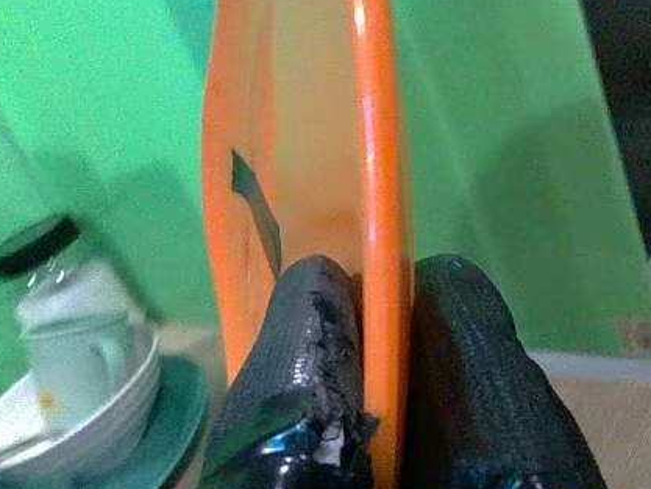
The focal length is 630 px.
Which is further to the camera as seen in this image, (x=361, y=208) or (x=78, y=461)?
(x=78, y=461)

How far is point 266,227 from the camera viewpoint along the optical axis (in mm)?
158

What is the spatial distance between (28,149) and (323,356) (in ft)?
2.245

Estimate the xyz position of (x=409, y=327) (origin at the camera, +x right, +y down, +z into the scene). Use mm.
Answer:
(10, 10, 74)

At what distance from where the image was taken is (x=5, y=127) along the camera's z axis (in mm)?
644

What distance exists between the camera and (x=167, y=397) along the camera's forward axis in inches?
18.16

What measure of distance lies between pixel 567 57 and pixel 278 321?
24.1 cm

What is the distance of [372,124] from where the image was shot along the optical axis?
6.7cm

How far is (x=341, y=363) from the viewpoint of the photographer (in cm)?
6.6

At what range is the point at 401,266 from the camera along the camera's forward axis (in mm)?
70

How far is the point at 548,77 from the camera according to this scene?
0.277 m

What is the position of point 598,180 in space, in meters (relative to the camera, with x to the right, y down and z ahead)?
(0.127, -0.030, 0.292)

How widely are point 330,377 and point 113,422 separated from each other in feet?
1.285

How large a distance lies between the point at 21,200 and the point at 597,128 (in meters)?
0.573

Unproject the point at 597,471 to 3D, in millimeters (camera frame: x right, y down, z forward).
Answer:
(26, 22, 62)

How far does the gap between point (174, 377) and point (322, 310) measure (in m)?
0.421

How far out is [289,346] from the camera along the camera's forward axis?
0.067 metres

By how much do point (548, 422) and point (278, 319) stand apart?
1.21 inches

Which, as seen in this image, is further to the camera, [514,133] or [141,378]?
[141,378]

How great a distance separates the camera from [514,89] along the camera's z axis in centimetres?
29.0

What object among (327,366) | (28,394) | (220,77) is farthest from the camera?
(28,394)

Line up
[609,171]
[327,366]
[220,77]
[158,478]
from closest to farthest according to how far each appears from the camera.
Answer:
[327,366] < [220,77] < [609,171] < [158,478]

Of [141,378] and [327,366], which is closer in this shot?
[327,366]
